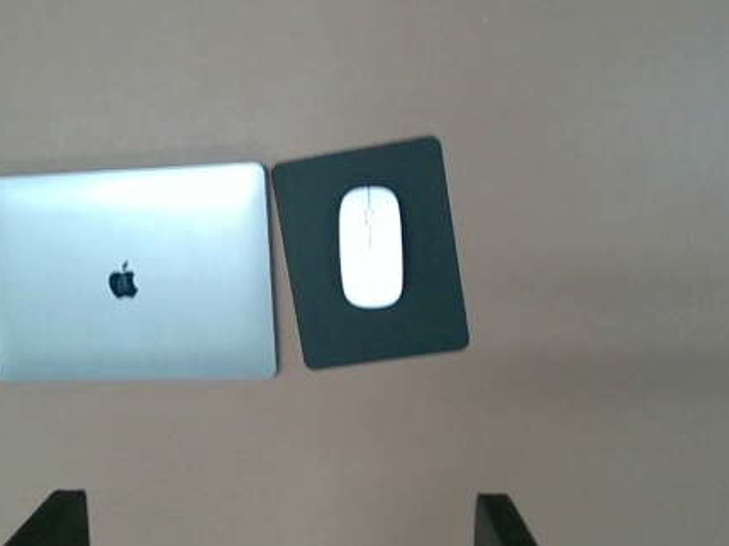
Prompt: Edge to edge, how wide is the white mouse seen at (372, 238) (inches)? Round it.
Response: 2 in

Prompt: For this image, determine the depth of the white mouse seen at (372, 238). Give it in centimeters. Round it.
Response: 61 cm

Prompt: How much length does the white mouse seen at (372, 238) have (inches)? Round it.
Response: 4 in

